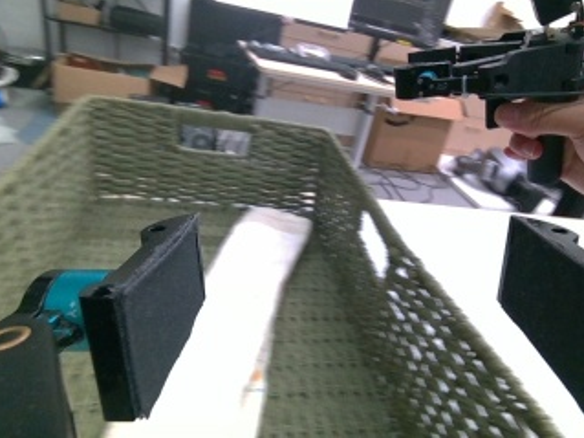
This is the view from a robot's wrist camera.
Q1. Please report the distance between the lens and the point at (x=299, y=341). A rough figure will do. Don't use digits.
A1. Thirty-two centimetres.

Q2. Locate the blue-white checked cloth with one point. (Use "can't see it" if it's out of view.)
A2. can't see it

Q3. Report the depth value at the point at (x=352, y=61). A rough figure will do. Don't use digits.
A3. One hundred ninety-one centimetres.

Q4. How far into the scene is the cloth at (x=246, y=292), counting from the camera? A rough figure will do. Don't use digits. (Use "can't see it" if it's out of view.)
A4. Thirty-five centimetres.

